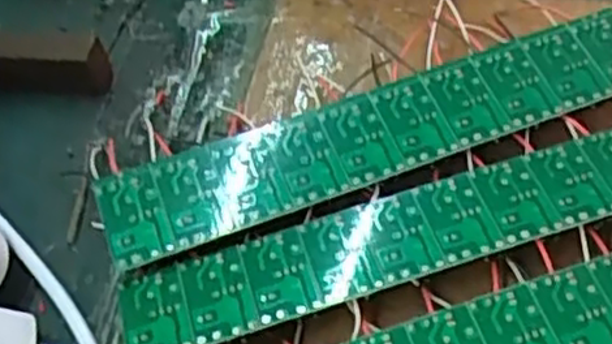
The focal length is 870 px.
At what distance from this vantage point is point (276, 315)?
0.878 ft

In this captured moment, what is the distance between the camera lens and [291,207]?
292mm

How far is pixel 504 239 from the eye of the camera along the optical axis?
27.4 centimetres

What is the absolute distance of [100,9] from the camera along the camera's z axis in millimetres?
394

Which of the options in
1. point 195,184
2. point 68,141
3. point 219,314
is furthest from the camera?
point 68,141

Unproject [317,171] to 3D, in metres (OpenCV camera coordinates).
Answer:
(0.004, 0.000, 0.299)

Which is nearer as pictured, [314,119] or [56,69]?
[314,119]

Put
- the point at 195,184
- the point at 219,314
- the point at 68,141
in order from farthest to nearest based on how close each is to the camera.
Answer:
1. the point at 68,141
2. the point at 195,184
3. the point at 219,314

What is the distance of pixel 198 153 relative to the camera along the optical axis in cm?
30.7

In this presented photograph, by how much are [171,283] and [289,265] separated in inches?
1.53

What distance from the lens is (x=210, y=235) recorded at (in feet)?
0.944

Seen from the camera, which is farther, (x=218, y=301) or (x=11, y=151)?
(x=11, y=151)

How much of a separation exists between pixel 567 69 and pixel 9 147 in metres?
0.218

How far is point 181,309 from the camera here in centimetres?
27.5

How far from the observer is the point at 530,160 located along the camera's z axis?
294 millimetres

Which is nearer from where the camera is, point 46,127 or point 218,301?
point 218,301

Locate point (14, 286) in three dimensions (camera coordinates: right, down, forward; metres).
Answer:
(-0.098, 0.039, 0.301)

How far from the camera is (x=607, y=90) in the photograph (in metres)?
0.305

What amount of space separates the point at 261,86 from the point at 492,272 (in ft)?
0.411

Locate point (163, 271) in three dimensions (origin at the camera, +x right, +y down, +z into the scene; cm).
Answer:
(-4.6, 3.3, 28.7)

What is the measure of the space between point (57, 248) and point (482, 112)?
16.0cm

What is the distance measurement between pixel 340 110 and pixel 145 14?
12.0 cm

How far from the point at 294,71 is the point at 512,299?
0.446 feet
